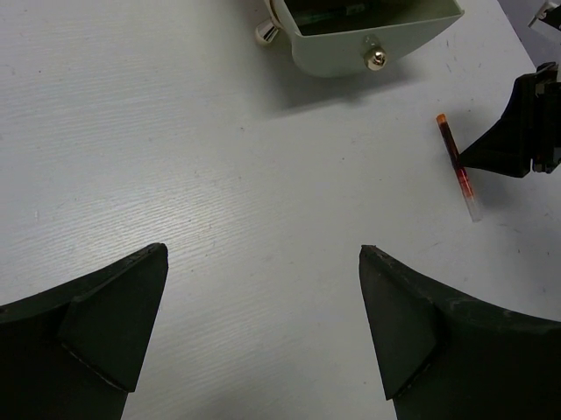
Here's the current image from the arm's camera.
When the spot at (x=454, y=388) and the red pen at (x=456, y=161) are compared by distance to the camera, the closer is the spot at (x=454, y=388).
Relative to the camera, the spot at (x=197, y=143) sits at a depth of 33 cm.
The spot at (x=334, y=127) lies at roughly 39 cm from the camera.
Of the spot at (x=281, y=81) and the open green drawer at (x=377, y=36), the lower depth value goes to the open green drawer at (x=377, y=36).
